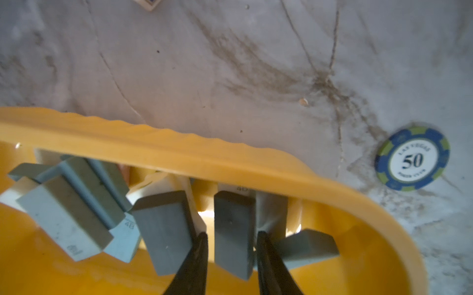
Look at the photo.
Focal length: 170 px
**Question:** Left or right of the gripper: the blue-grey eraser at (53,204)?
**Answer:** Left

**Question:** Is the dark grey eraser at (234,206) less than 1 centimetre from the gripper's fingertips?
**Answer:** No

